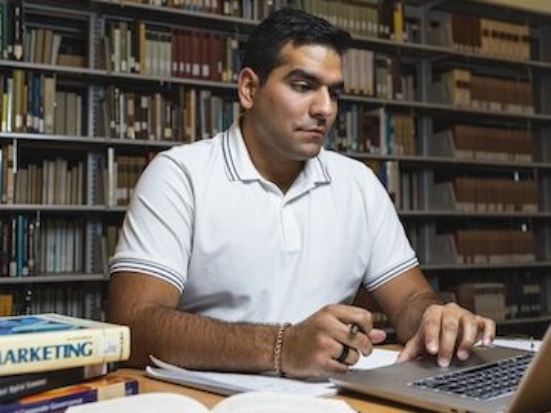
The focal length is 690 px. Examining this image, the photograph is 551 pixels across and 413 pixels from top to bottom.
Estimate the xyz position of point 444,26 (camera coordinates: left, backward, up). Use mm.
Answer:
(-955, -3881, 1015)

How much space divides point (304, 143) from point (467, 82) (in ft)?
8.62

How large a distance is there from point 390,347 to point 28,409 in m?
0.68

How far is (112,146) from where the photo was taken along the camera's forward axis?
3.06 metres

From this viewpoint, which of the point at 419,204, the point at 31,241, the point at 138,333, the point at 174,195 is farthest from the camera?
the point at 419,204

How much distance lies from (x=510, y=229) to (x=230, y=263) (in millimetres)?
3105

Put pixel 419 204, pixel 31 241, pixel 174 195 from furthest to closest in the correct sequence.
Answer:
pixel 419 204 → pixel 31 241 → pixel 174 195

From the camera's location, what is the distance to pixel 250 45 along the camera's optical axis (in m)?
1.64

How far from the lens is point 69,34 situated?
10.7 feet

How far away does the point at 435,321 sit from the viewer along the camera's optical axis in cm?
98

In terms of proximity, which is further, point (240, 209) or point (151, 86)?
point (151, 86)

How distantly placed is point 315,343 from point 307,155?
0.69 meters

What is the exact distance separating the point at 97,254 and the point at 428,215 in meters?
1.76

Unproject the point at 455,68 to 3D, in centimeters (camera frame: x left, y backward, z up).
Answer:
(-106, -404, 81)

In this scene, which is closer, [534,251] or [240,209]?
[240,209]

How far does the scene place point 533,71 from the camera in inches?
167

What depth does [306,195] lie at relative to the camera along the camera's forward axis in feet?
4.97

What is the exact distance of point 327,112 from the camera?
1.52 metres

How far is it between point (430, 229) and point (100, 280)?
72.6 inches

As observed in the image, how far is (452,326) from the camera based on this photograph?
0.96 metres

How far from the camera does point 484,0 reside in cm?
390

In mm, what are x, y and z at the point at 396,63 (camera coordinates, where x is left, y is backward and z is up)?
(-660, -3738, 776)

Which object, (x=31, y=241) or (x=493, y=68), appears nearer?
(x=31, y=241)
